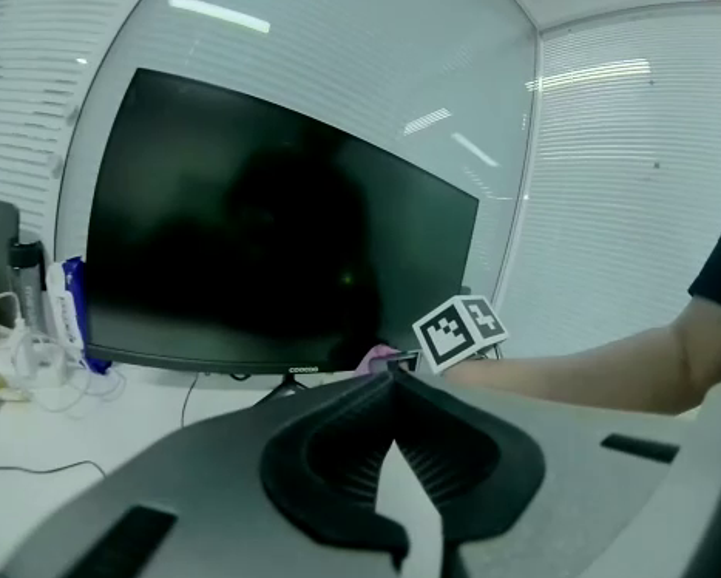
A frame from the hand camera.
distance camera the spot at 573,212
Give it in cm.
around 59.5 cm
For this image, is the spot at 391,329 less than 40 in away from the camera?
yes
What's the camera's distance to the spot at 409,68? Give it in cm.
around 43.8 cm
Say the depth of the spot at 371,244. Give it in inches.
around 14.0 in
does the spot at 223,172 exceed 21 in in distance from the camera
no
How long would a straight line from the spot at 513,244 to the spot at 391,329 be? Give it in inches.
around 28.1 in
